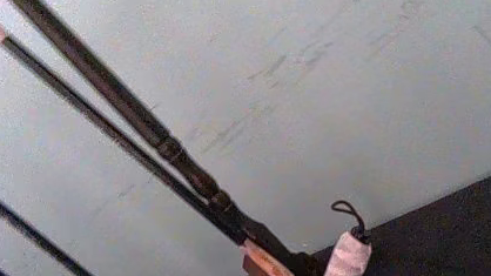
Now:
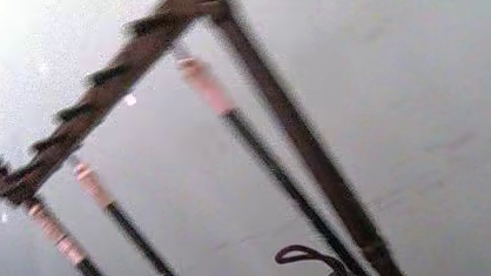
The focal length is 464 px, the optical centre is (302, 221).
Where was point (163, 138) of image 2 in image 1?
[13, 107]
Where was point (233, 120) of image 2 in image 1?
[11, 46]
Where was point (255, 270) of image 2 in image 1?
[135, 226]
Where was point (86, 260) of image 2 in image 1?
out of view
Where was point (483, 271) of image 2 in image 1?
[325, 184]
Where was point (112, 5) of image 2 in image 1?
out of view
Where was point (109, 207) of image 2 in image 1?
out of view
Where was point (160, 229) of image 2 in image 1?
[35, 204]
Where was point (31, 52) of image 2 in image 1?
out of view
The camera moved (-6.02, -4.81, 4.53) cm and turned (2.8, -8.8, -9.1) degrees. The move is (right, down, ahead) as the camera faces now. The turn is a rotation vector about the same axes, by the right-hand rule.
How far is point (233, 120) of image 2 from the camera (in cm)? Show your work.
Match in image 1: (11, 46)
Lens distortion: small
Without the rotation = (11, 46) rotated by (-2.8, 8.8, 9.1) degrees = (132, 49)
Parallax in x = 132 - 233 = -101 px
Pixels from centre = 132 - 302 = -170 px
Depth = (focal length · move right - pixels from centre · move ahead) / parallax = (464 · (-6.02) - (-170) · 4.53) / (-101) = (-2793.28 - (-770.1)) / (-101) = -2023.18 / (-101) = 20.0 cm
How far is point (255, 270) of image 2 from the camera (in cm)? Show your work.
Match in image 1: (135, 226)
Lens distortion: small
Without the rotation = (135, 226) rotated by (-2.8, 8.8, 9.1) degrees = (211, 228)
Parallax in x = 211 - 255 = -44 px
Pixels from centre = 211 - 302 = -91 px
Depth = (focal length · move right - pixels from centre · move ahead) / parallax = (464 · (-6.02) - (-91) · 4.53) / (-44) = (-2793.28 - (-412.23)) / (-44) = -2381.05 / (-44) = 54.1 cm
